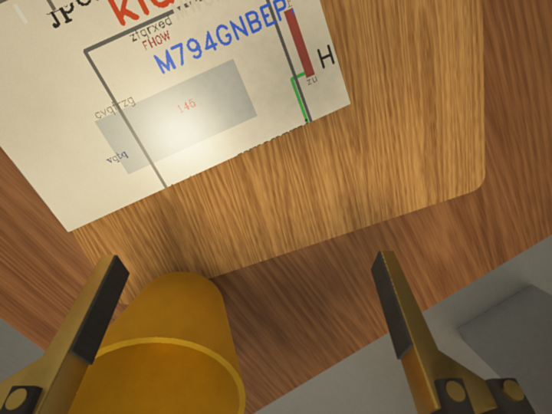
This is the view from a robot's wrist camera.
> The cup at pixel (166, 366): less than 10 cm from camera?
nope
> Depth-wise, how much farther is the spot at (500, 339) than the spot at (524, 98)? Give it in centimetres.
100.3 cm
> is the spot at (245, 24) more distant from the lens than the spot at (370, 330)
nope
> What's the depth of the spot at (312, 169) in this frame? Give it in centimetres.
18.7 cm
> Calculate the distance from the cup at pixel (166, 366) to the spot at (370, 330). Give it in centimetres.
16.6 cm
